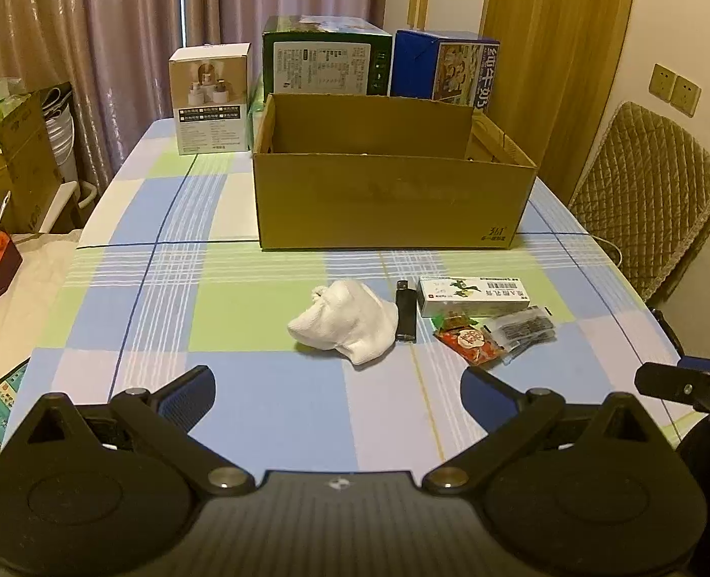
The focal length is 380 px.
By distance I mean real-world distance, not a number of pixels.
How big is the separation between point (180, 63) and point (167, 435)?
0.62m

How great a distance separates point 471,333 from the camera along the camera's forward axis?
369 mm

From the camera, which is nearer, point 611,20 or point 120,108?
point 611,20

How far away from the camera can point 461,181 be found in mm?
410

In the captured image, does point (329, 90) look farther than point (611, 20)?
No

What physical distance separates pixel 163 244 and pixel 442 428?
0.40 meters

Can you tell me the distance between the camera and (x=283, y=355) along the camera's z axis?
350 millimetres

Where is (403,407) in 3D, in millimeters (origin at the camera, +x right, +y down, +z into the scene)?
(43, 105, 323)

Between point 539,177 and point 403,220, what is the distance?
834 millimetres

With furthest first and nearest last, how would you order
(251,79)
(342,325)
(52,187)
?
(52,187) → (251,79) → (342,325)

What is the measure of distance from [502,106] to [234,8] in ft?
3.65

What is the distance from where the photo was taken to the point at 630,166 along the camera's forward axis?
0.79 meters

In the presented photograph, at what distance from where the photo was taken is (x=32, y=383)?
0.896ft

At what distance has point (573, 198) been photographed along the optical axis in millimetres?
1019

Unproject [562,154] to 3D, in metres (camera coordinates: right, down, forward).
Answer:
(0.652, -0.410, 0.997)

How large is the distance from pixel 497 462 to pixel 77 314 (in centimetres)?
44.5

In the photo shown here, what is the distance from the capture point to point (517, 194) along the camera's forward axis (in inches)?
17.01

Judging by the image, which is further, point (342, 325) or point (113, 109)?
point (113, 109)

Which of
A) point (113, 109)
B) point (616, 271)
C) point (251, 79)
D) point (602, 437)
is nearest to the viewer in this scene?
point (602, 437)

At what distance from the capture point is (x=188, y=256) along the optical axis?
43.3cm

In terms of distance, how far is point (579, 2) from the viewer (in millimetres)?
635

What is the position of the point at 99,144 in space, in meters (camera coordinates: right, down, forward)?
(-1.154, -0.647, 1.337)

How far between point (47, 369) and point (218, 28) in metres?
1.46
